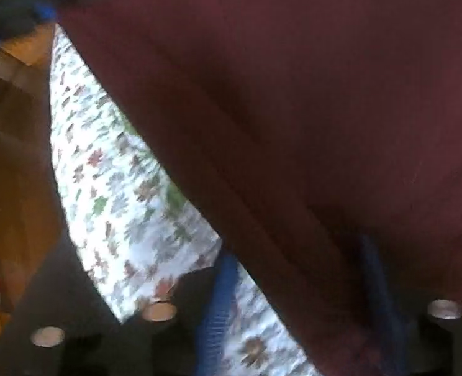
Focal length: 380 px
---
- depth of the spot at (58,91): 32.5 cm.
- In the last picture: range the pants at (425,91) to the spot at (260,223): 7.8 cm.
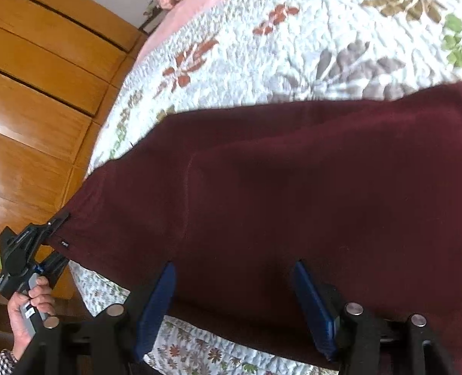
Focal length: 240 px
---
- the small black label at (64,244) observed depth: 30.5 cm.
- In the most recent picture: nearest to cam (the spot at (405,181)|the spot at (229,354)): The spot at (405,181).
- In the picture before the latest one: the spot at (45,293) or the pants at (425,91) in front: The pants at (425,91).
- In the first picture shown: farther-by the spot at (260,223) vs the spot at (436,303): 6.3 cm.
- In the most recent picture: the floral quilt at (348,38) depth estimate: 18.8 cm.
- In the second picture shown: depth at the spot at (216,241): 18.9 cm.
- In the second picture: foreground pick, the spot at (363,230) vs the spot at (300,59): The spot at (363,230).
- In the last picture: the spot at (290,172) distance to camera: 16.3 cm.
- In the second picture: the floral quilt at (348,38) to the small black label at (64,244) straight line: 48.4 cm.
